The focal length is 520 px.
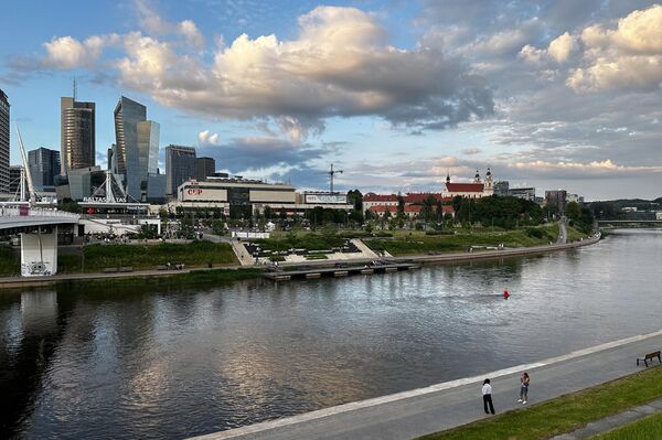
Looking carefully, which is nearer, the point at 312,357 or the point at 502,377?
the point at 502,377

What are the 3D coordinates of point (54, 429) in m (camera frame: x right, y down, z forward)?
(-11.41, 8.65, 21.30)

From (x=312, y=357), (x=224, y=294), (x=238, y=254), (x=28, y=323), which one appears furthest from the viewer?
(x=238, y=254)

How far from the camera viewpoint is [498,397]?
859 inches

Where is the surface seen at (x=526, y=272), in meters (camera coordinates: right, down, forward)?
(26.98, 7.30, 71.06)

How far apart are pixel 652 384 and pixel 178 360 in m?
24.3

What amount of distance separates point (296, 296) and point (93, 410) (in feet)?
101

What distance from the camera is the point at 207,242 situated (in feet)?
253

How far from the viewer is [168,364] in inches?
1168

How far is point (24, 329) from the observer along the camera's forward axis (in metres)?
38.0

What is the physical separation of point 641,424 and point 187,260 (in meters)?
60.3

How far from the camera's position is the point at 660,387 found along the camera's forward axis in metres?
21.6

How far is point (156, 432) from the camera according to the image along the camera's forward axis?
20.7 m

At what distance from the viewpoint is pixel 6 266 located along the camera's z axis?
60.2 metres

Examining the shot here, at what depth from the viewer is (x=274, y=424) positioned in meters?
19.8

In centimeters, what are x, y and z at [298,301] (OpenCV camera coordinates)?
(-314, 788, 4978)

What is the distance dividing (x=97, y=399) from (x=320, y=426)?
1199cm

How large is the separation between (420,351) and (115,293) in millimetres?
34691

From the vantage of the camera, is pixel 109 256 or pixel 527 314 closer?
pixel 527 314

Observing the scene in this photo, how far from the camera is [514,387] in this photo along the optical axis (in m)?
23.0

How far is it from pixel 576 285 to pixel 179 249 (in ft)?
167

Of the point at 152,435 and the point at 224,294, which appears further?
the point at 224,294

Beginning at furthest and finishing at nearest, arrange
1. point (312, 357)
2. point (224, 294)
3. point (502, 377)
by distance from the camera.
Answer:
point (224, 294), point (312, 357), point (502, 377)
